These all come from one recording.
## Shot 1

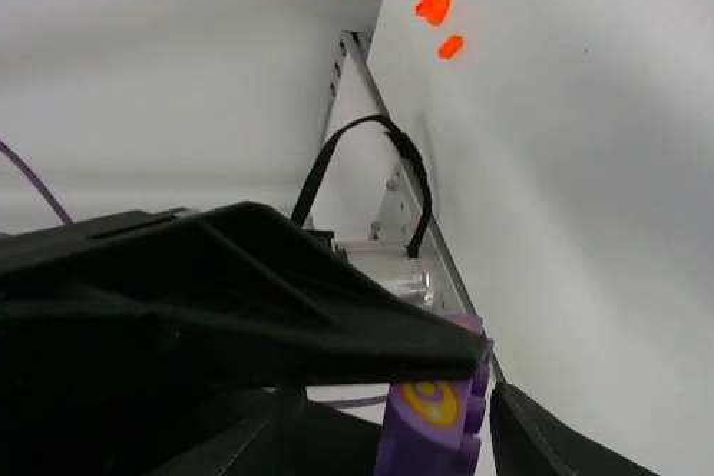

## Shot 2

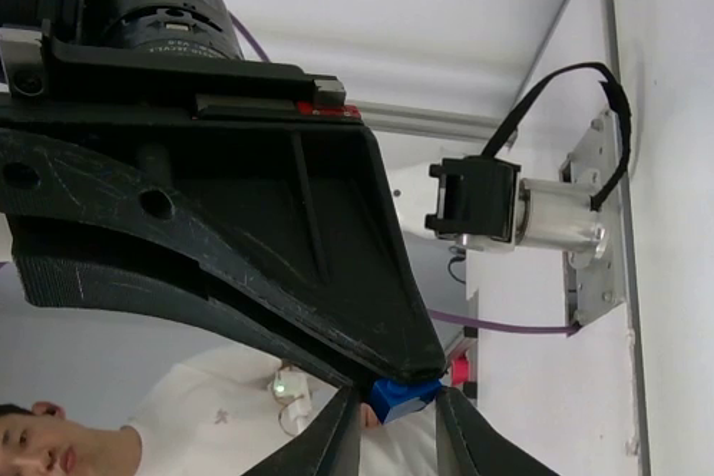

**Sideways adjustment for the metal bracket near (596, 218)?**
Right: 18.3 cm.

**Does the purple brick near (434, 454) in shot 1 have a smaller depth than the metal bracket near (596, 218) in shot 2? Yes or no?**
Yes.

